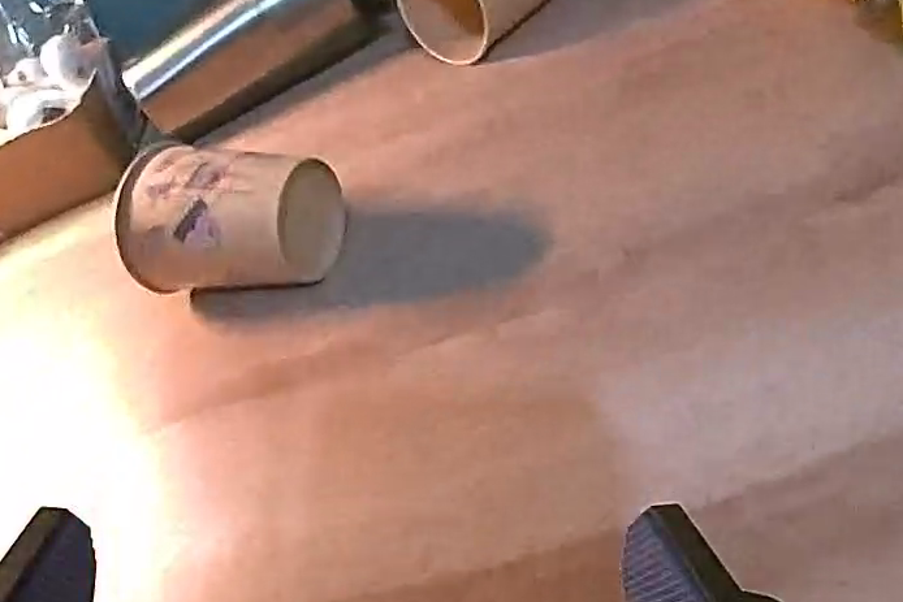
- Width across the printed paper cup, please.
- About 61 millimeters.
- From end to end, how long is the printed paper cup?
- About 104 millimeters.
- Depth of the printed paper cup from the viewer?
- About 324 millimeters.
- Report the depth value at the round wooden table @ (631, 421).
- About 228 millimeters.
